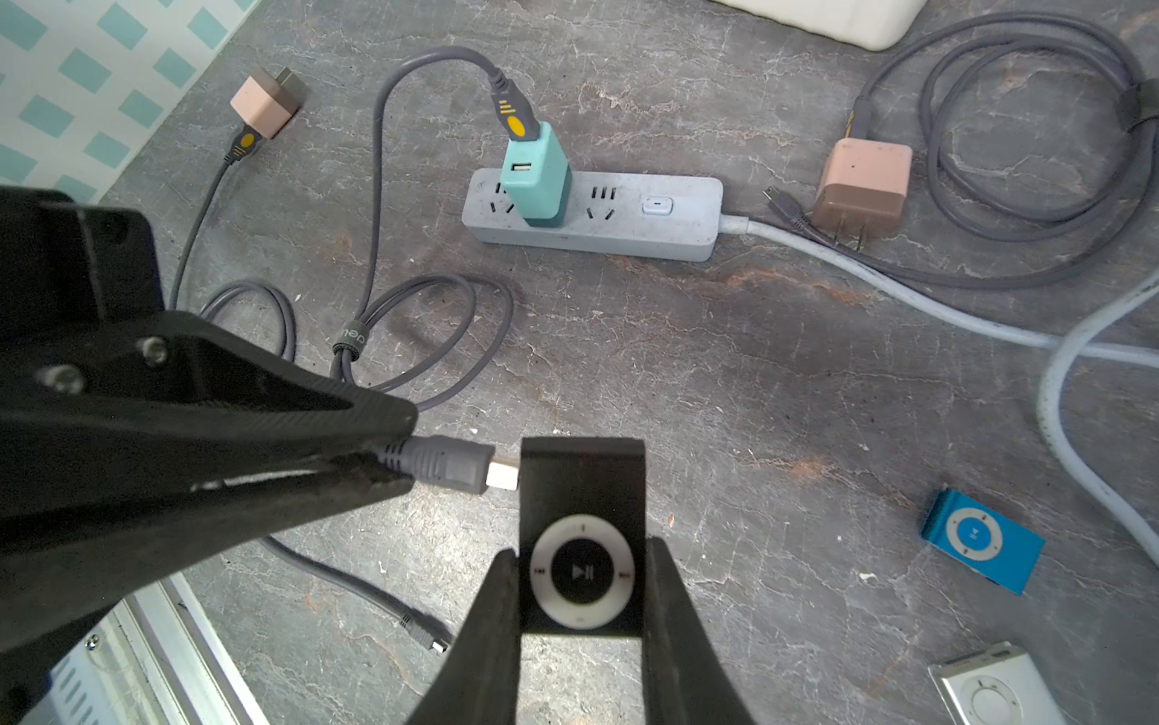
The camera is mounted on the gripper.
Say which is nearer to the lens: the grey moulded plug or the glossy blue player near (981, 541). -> The closer one is the grey moulded plug.
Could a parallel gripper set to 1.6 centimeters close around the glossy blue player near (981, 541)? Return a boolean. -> False
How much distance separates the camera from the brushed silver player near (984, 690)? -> Close to 18 centimeters.
